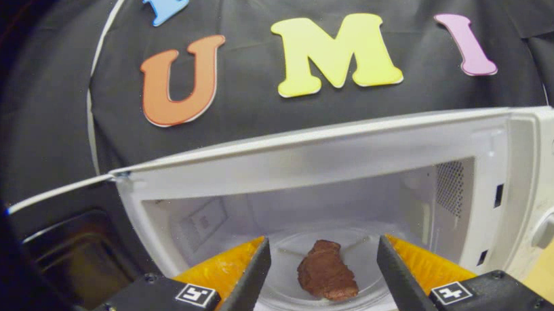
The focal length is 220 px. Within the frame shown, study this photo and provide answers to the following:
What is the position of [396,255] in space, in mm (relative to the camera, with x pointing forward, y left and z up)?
(103, -69, -70)

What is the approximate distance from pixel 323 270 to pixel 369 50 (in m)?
0.644

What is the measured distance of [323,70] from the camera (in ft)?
1.841

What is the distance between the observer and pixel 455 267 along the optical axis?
0.236ft

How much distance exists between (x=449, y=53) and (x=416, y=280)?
78.2cm

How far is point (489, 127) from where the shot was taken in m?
0.100

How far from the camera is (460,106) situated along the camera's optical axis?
1.600 feet

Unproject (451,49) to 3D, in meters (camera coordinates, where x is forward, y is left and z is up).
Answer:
(0.469, -0.561, 0.415)

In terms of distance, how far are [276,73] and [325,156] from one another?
1.677ft

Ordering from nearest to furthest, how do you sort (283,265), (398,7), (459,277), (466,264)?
(459,277) < (466,264) < (283,265) < (398,7)

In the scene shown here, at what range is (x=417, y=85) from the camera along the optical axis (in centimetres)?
51.8

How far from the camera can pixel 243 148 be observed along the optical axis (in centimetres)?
13.6

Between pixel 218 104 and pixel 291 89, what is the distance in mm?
210

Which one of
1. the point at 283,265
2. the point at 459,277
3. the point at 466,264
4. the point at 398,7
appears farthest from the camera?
the point at 398,7

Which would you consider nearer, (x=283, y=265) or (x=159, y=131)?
(x=283, y=265)

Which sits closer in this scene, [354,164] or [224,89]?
[354,164]

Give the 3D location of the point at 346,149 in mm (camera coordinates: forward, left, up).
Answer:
(124, -41, 4)

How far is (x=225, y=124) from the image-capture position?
22.58 inches

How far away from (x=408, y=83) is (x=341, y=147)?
578mm

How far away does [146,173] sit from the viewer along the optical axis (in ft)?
0.521

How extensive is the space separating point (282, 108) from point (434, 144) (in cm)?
48.5

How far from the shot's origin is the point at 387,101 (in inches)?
21.28
